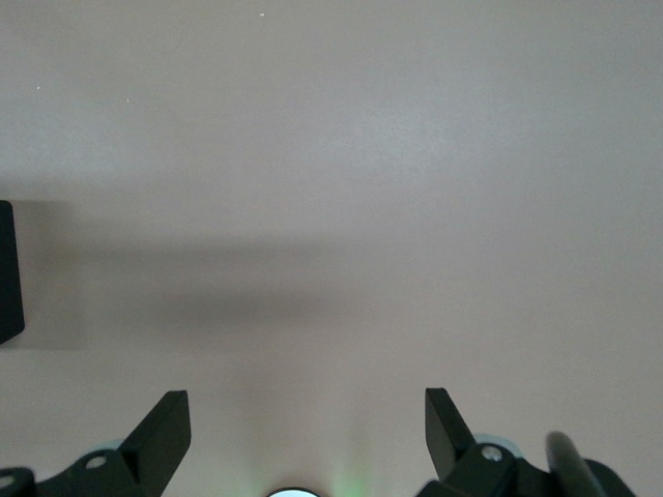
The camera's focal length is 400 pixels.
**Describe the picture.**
A mostly bare, pale grey surface is seen from a gripper camera, with black gripper parts along the bottom and a dark object partly visible at the left edge casting a soft shadow.

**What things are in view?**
Black gripper fingers, a plain pale surface, and a dark object at the left edge.

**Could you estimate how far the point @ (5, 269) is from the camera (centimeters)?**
63.1

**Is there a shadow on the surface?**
Yes, there is a soft shadow on the left side of the surface.

